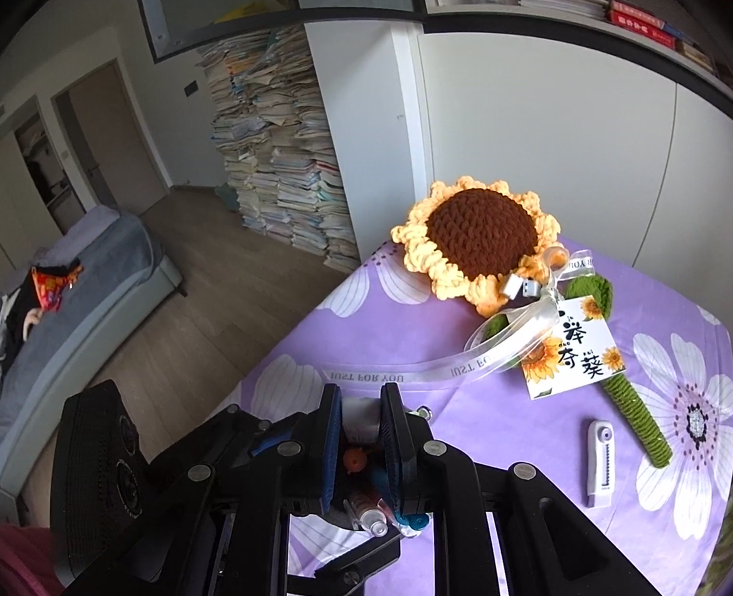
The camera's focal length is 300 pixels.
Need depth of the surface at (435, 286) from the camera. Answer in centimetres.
roughly 28.4cm
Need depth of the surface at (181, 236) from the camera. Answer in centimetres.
roughly 178.1cm
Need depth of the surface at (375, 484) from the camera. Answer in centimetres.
roughly 12.0cm
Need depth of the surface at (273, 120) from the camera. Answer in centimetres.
roughly 88.3cm
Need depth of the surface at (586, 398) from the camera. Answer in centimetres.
roughly 20.8cm
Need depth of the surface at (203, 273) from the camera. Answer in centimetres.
roughly 136.7cm
